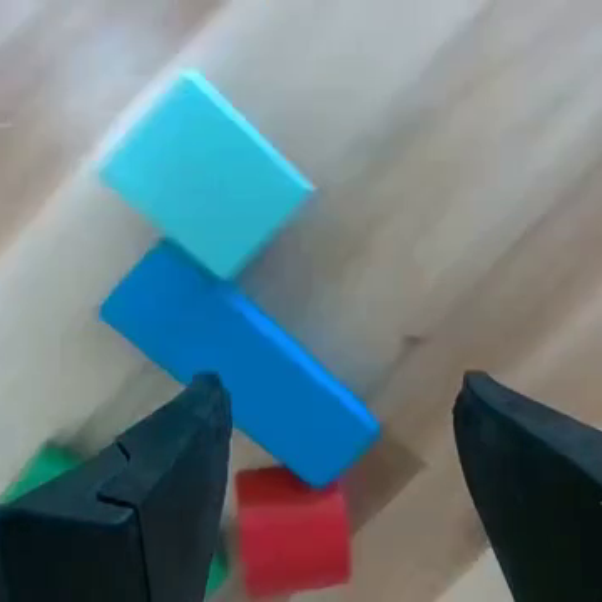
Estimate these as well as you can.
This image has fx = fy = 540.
A lid slides in horizontally and hides the red cylinder near x=291, y=515 only after hiding the blue block near x=176, y=310. From which side of the image does it enter: left or right? left
Which way, right or left, should you tell someone standing behind the camera and facing the same way to turn so the blue block near x=176, y=310 is straight ahead? left
